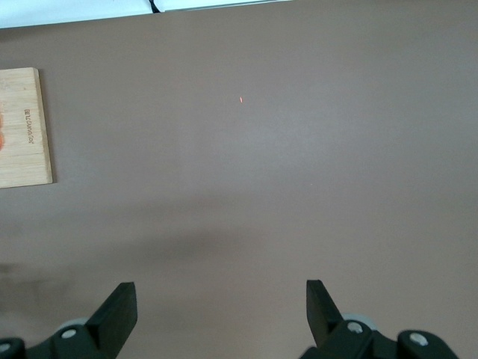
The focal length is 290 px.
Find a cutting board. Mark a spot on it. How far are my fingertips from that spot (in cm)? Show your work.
Where the fingertips would meet: at (221, 286), depth ≈ 16.4 cm
Cutting board: at (25, 166), depth ≈ 59.5 cm
Ahead = object depth - fingertip depth = 59.5 - 16.4 = 43.1 cm
Right of the fingertips ≈ -43.6 cm
Down from the fingertips ≈ -8.9 cm
Total distance = sqrt(ahead^2 + right^2 + down^2) = sqrt(43.1^2 + (-43.6)^2 + (-8.9)^2) = 61.9 cm
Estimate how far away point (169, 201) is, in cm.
60.9
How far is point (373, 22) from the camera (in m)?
0.588
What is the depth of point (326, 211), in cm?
61.1
